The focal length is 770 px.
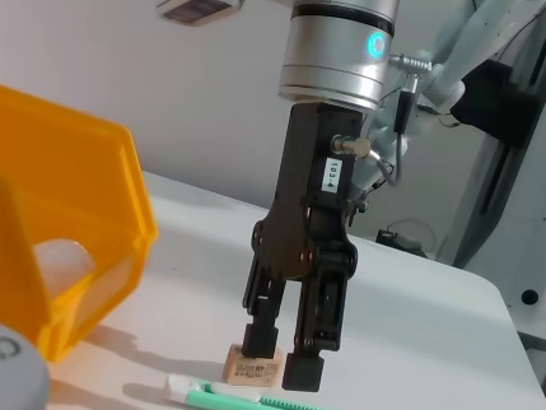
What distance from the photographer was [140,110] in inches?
32.55

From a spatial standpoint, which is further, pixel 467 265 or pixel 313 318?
pixel 467 265

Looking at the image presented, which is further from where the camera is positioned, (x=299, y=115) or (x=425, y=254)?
(x=425, y=254)

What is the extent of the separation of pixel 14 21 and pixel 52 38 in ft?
0.135

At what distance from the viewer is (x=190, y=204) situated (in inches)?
29.37

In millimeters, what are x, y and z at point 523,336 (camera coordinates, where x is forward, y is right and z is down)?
(2051, 661, 348)

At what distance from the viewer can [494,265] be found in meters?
2.063

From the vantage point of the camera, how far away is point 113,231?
0.492 meters

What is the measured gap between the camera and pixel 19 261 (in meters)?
0.362

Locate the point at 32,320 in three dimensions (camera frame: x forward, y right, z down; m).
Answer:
(0.369, -0.111, 0.053)

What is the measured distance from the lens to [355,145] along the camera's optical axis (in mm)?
385

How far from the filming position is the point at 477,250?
6.765 feet

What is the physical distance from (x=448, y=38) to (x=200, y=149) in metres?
1.348

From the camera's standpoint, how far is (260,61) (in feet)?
2.637

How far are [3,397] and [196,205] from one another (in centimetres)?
64.0

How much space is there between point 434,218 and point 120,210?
2157mm

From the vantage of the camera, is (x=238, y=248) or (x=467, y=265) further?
(x=467, y=265)
